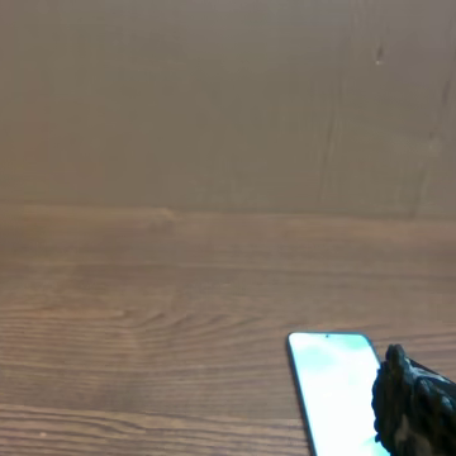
[INFO] the phone left/right of gripper: right
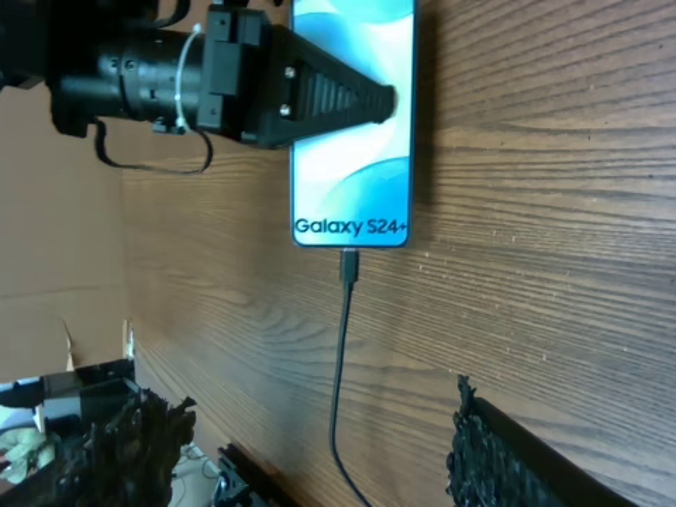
[INFO] the phone left/right of gripper: right
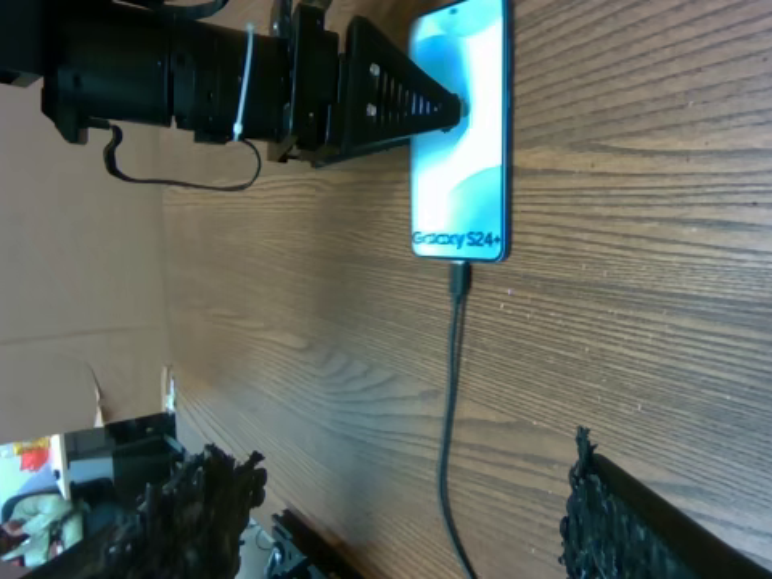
[INFO] the phone left/right of gripper: right
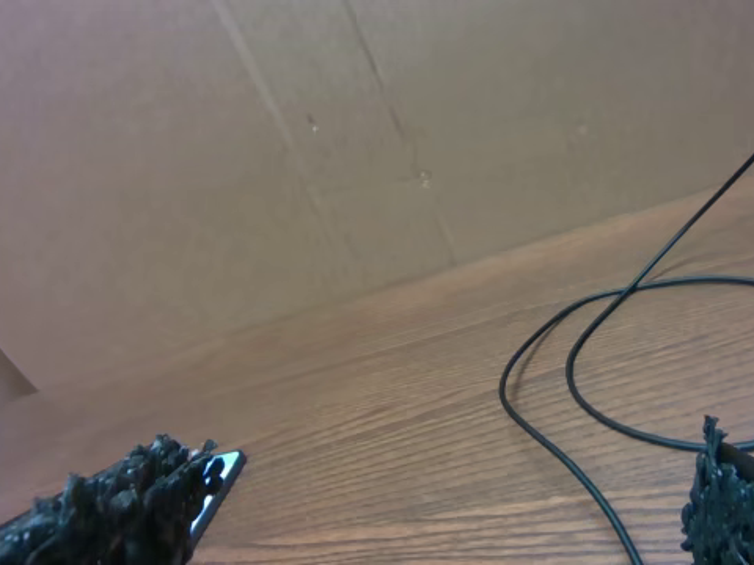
[INFO] the phone left/right of gripper: left
